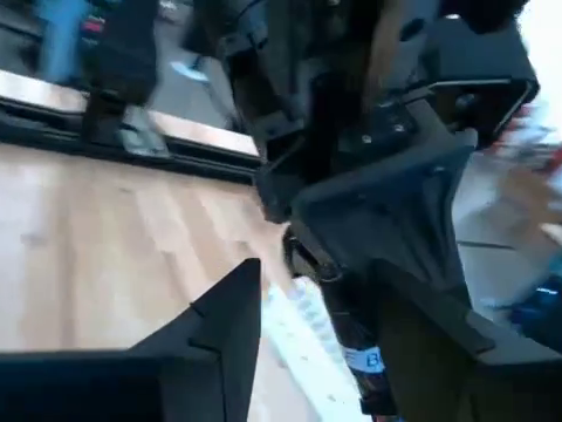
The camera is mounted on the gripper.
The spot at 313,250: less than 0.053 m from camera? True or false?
false
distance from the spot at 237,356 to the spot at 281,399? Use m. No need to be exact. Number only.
0.30
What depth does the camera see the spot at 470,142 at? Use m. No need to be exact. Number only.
0.11
